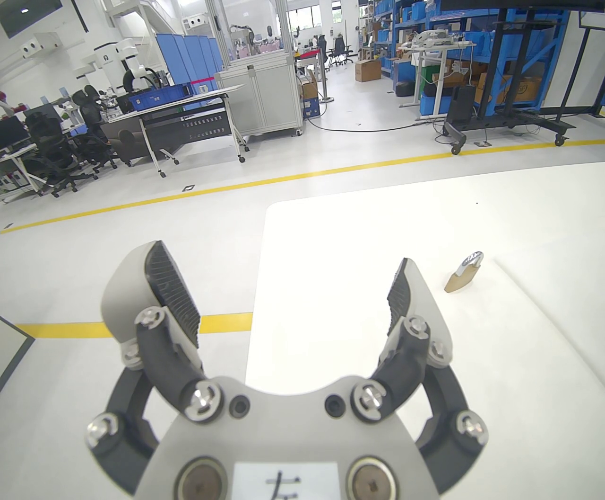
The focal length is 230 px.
Any lock in view?

Yes.

Give a pixel on the glossy silver shackle, and its distance along the optical axis in m.

(475, 258), 0.3 m

